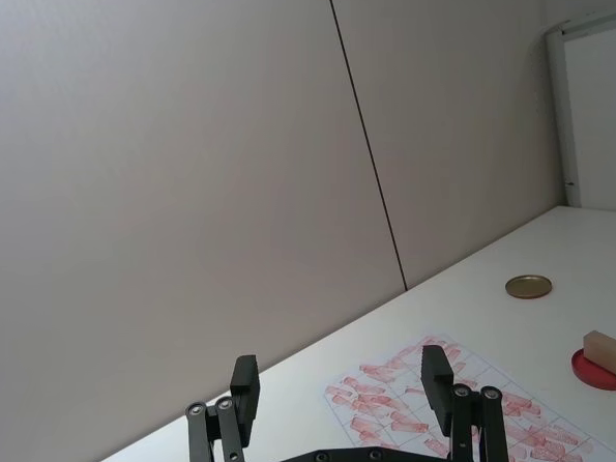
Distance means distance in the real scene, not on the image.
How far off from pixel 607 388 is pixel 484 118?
50.9 cm

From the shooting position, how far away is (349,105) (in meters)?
0.636

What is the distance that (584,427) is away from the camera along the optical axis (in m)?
0.386

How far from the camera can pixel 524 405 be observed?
429mm

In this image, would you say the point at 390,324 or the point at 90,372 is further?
the point at 390,324

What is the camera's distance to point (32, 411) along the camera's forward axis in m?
0.522

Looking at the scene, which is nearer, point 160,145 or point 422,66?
point 160,145

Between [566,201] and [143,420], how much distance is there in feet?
2.994

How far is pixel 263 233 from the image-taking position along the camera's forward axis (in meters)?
0.611

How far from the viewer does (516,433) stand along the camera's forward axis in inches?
15.79

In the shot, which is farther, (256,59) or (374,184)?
(374,184)

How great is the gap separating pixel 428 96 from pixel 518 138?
24.5 centimetres

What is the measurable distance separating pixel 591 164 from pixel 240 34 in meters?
0.702

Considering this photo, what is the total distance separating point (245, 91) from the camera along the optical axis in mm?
567

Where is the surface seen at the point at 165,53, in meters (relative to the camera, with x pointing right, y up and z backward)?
(-0.181, 0.226, -0.517)

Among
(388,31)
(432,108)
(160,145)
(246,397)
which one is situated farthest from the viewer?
(432,108)

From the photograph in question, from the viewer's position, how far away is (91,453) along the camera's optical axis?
558 mm

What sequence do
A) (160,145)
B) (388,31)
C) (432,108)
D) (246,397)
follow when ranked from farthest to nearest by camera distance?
(432,108) > (388,31) > (160,145) > (246,397)

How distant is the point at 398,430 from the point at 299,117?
1.426 ft

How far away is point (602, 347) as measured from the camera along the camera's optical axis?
0.424 meters

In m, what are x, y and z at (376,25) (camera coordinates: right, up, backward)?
(0.108, 0.324, -0.633)

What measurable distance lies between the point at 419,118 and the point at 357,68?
0.473 ft

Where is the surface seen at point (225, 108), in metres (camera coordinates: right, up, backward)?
(-0.113, 0.168, -0.558)
